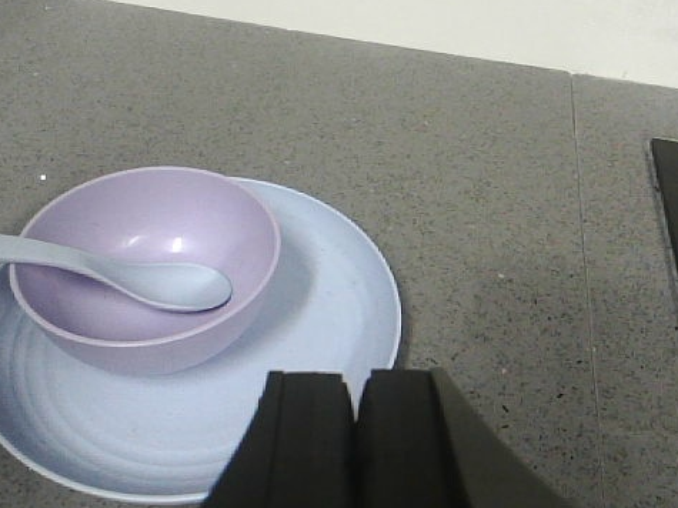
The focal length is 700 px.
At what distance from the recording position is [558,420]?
369 millimetres

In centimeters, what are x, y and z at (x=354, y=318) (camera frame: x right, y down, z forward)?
(0.9, 3.7, 39.8)

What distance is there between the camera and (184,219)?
420 mm

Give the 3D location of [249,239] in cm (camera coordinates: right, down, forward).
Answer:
(-5.1, -0.9, 40.4)

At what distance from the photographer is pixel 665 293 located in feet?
1.447

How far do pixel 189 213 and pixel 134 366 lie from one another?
0.116 meters

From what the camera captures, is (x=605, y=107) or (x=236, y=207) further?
(x=605, y=107)

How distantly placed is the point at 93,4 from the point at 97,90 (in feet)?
0.538

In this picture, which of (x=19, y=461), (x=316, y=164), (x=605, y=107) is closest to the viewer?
(x=19, y=461)

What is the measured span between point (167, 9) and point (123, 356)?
477 mm

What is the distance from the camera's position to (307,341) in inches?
15.21

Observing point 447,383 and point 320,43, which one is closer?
point 447,383

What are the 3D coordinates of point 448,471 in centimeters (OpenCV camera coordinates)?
(1.4, 2.7, 8.8)

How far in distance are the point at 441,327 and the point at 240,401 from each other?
0.409 feet

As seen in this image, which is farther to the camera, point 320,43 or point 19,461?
point 320,43

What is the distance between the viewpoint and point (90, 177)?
49.7 centimetres

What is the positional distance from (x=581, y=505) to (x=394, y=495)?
0.287 metres

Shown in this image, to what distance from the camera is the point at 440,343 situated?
400mm

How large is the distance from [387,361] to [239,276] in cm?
10.3

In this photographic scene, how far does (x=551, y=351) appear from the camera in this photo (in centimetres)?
40.1

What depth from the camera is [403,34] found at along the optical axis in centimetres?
66.0

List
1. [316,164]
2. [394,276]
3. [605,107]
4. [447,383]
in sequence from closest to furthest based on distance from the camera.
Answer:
[447,383] < [394,276] < [316,164] < [605,107]

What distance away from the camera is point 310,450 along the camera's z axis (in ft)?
0.299
